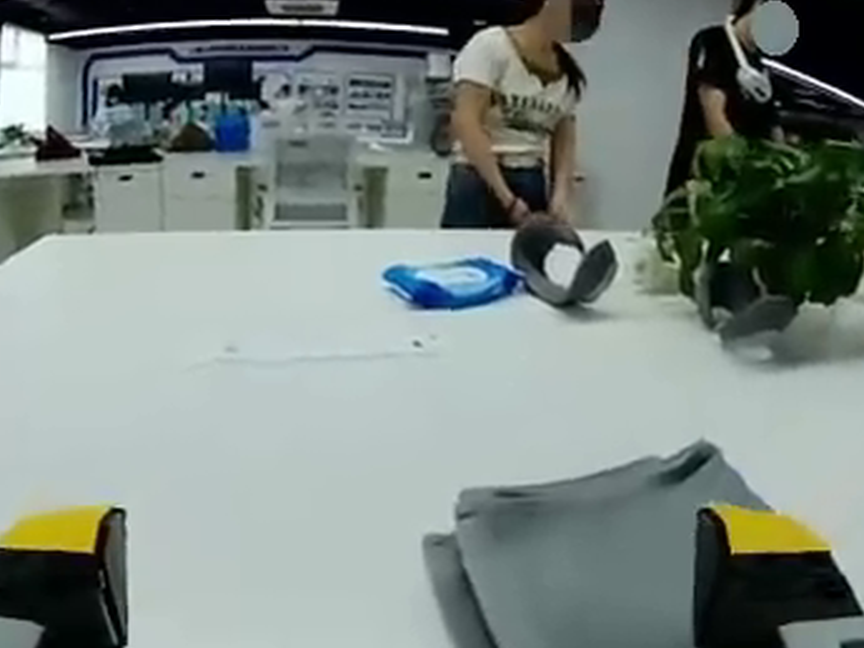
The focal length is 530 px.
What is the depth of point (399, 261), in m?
0.906
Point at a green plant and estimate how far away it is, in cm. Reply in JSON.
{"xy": [770, 208], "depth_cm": 61.0}
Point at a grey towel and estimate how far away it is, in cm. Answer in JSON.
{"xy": [564, 579], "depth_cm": 23.7}
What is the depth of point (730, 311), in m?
0.682
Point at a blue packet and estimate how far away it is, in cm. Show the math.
Location: (477, 278)
Opposite edges: (395, 290), (520, 277)
Apparent size = sqrt((520 - 395)^2 + (290 - 277)^2) = 126 px
True size ≈ 18.5 cm
Depth = focal length * true size / apparent size = 530 * 18.5 / 126 = 77.8 cm
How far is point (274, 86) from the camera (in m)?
5.515
